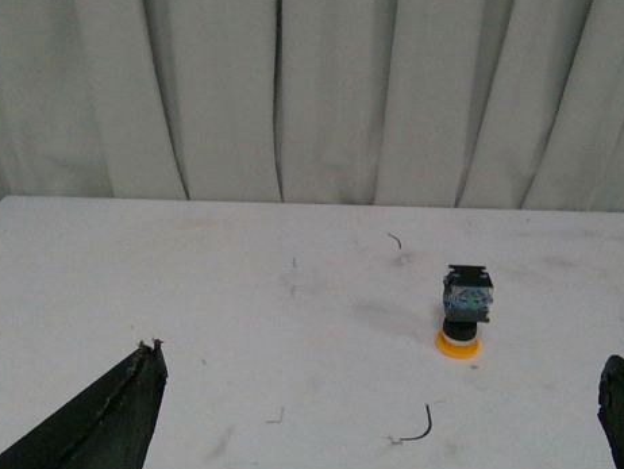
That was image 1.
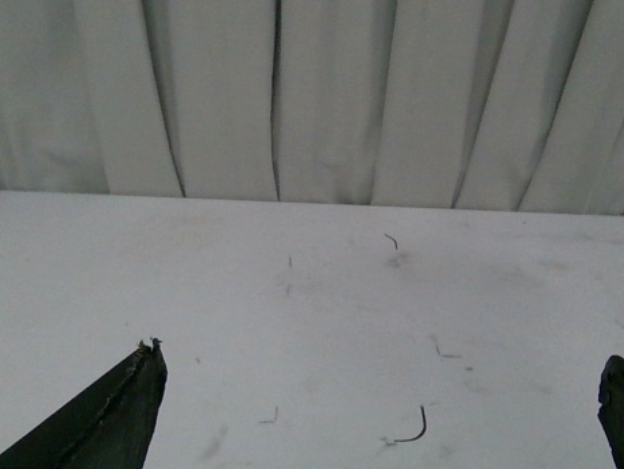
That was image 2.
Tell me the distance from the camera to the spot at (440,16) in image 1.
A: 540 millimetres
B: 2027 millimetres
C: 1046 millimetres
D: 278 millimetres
A
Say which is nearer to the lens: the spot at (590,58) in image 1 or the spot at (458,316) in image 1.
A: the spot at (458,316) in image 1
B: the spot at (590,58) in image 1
A
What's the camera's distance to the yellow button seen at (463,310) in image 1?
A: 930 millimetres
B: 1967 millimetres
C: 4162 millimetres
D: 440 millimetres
D
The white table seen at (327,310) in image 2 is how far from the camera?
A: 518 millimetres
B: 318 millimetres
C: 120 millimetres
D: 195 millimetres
A
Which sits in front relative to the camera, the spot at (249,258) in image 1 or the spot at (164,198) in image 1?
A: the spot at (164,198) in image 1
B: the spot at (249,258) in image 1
B
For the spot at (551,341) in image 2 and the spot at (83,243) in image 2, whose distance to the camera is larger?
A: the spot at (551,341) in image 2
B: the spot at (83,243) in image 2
B
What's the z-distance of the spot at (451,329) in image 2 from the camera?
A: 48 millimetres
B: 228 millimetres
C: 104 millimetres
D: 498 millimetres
D
